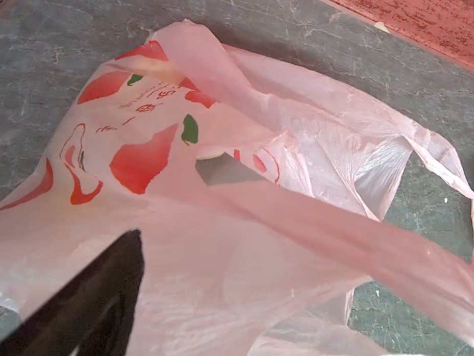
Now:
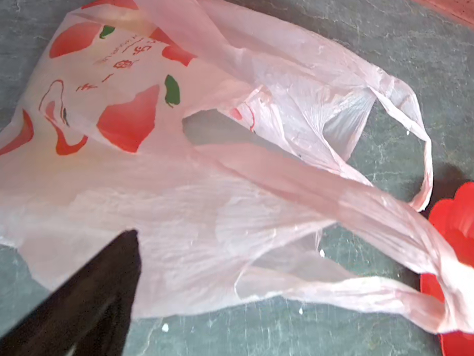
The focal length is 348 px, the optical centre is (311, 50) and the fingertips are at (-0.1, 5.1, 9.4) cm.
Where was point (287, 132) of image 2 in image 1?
[315, 186]
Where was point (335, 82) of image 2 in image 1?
[366, 131]
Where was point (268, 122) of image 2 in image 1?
[294, 174]
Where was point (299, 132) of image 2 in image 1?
[329, 186]
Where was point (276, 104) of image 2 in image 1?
[303, 154]
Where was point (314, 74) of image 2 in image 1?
[344, 122]
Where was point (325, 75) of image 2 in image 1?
[355, 124]
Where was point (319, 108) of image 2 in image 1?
[350, 157]
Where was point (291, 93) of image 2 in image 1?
[319, 140]
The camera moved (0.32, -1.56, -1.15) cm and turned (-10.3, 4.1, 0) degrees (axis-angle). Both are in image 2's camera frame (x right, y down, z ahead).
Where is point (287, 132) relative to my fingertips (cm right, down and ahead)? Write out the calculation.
In image 1: (315, 186)
Lens distortion: small, but non-square pixels can throw off triangulation
Depth ≈ 34.0 cm
Right of the camera ≈ -2.3 cm
Down from the camera ≈ 7.5 cm
Offset = (right, down, depth) - fingertips = (-2.3, 7.5, 34.0) - (-0.1, 5.1, 9.4) = (-2.2, 2.4, 24.6) cm
Between the fingers? no
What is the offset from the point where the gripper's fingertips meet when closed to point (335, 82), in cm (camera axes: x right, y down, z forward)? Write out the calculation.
In image 1: (366, 131)
Lens distortion: small, but non-square pixels can throw off triangulation
Depth ≈ 35.0 cm
Right of the camera = (x - centre x) · depth / focal length = (335 - 311) · 35.0 / 348 = 2.4 cm
Down from the camera = (y - centre y) · depth / focal length = (82 - 50) · 35.0 / 348 = 3.2 cm
Offset = (right, down, depth) - fingertips = (2.4, 3.2, 35.0) - (-0.1, 5.1, 9.4) = (2.5, -1.9, 25.6) cm
Between the fingers? no
